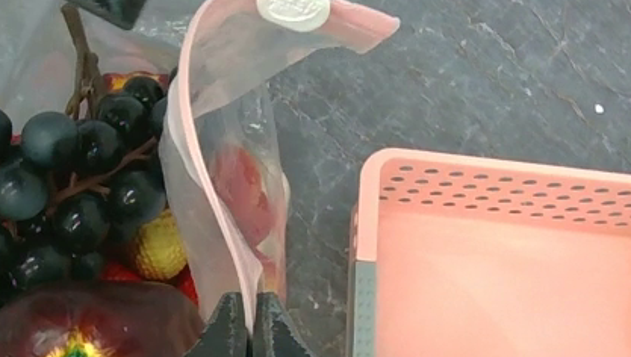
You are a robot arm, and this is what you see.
Q1. What's the camera depth reading for the point at (528, 132), in cm?
A1. ~48.8 centimetres

Q2. Please give distance of the point at (568, 197) from the point at (413, 2). In cm, please.
A2. ~19.2 centimetres

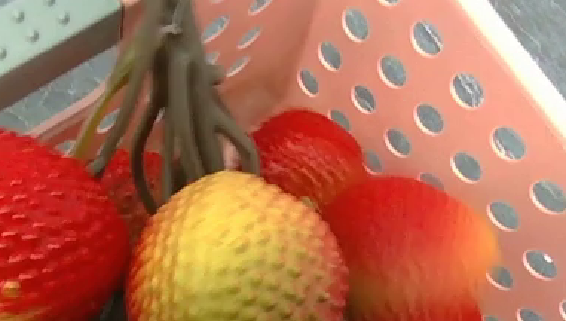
Q3. What's the camera depth reading for the point at (330, 104), in cm?
A3. ~18.0 centimetres

Q4. Please give distance of the point at (517, 308) from the point at (55, 286). In cm, please.
A4. ~12.2 centimetres

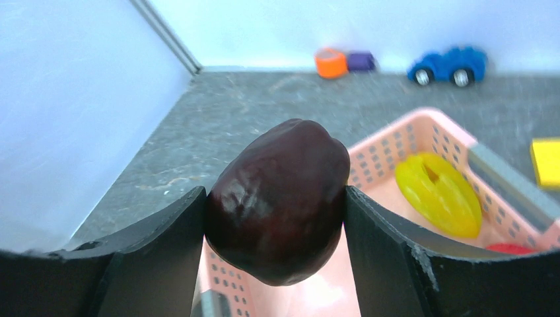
Q5. What's the camera depth reading for the point at (372, 95), in cm?
A5. ~44.8 centimetres

Q6. Please give distance of the point at (541, 25) from the point at (275, 205). In cm, please.
A6. ~41.7 centimetres

